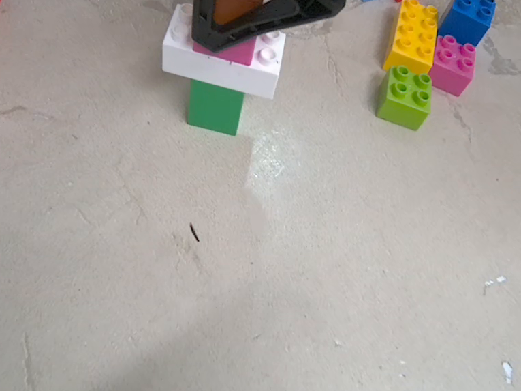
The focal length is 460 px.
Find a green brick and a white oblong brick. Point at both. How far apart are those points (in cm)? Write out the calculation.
Green brick: at (214, 110), depth: about 27.6 cm
White oblong brick: at (220, 68), depth: about 24.9 cm
Difference across the image: about 1.9 cm
Depth difference = 27.6 - 24.9 = 2.7 cm
Distance = sqrt(difference across the image^2 + depth difference^2) = sqrt(1.9^2 + 2.7^2) = 3.3 cm
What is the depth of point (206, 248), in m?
0.250
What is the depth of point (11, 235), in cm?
23.3
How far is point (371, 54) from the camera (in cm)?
35.5
